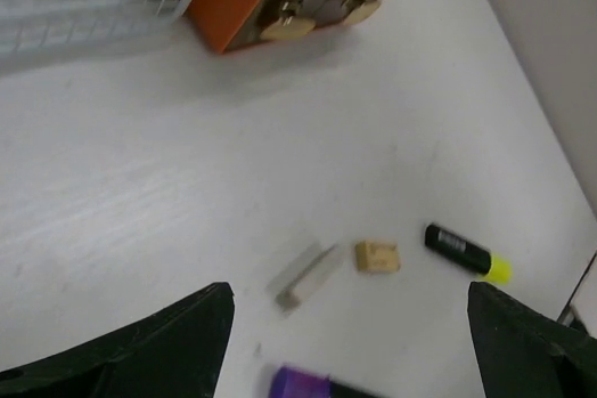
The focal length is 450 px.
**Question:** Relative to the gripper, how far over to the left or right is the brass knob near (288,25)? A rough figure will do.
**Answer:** left by 44 mm

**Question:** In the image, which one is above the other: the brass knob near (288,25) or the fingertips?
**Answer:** the brass knob near (288,25)

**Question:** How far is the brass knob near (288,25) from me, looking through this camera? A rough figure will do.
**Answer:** 294 mm

